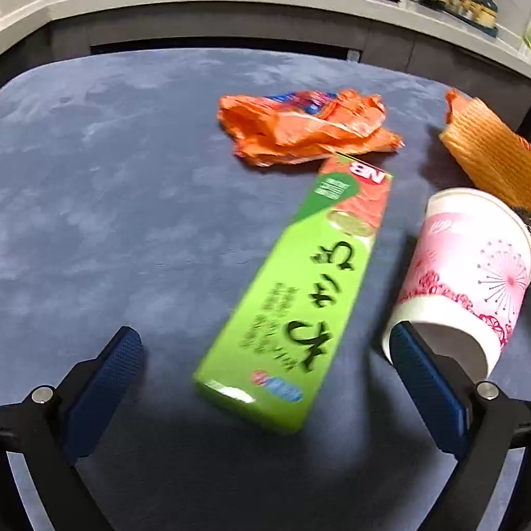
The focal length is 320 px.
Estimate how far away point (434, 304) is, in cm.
10.7
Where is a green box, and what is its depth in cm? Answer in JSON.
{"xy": [266, 364], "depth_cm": 10.1}
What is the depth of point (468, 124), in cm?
18.5
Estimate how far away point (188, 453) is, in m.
0.100
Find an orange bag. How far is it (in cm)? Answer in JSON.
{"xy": [294, 127], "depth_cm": 18.9}
